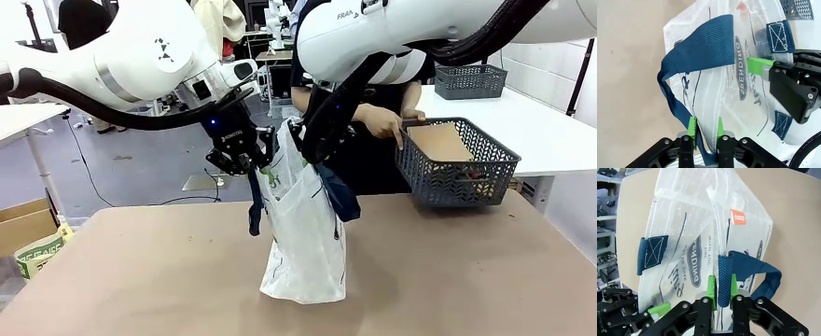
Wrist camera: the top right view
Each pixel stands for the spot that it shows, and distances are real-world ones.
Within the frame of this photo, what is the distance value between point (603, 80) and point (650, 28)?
8.04 inches

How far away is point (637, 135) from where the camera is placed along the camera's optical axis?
0.337 metres

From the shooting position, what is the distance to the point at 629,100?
31.4 centimetres

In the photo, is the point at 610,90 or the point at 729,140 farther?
the point at 610,90

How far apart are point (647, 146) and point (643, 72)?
246mm

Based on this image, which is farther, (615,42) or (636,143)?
(636,143)

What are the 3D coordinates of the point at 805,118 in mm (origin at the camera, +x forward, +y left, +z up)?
(76, -76, -26)

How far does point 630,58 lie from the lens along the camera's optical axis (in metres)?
0.297

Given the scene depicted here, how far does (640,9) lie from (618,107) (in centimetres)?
29.4

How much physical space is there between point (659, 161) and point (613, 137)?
37.4 centimetres

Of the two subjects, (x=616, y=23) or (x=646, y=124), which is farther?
(x=646, y=124)

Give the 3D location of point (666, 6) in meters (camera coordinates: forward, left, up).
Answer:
(0.301, 0.121, 0.228)

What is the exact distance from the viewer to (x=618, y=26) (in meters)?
0.263

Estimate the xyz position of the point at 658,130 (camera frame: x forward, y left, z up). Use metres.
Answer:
(0.361, 0.158, -0.140)

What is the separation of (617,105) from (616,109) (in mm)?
13

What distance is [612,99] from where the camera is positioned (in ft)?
0.966

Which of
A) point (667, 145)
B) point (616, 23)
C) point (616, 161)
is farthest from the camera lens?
point (616, 161)

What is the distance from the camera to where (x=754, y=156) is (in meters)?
0.080

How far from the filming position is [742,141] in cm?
9.6

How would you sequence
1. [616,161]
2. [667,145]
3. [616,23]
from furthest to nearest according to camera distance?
1. [616,161]
2. [616,23]
3. [667,145]

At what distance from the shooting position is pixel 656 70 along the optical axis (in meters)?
0.329

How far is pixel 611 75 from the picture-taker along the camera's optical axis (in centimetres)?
28.3

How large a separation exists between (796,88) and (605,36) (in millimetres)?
428
